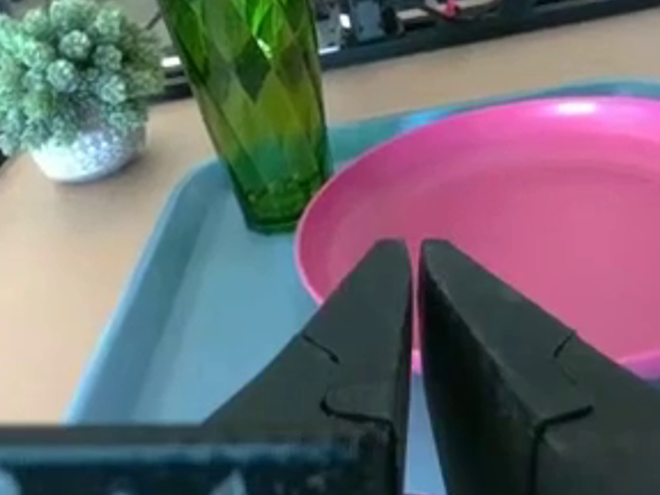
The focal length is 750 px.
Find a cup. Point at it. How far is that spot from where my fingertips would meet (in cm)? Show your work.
Where the fingertips would meet: pixel (413, 271), depth ≈ 11.0 cm
Cup: pixel (238, 5), depth ≈ 41.7 cm
Ahead = object depth - fingertip depth = 41.7 - 11.0 = 30.7 cm
Right of the fingertips ≈ -7.0 cm
Down from the fingertips ≈ -9.4 cm
Distance = sqrt(ahead^2 + right^2 + down^2) = sqrt(30.7^2 + (-7.0)^2 + (-9.4)^2) = 32.9 cm
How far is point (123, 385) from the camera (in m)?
0.340
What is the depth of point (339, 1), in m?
0.722
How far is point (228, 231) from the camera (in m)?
0.472
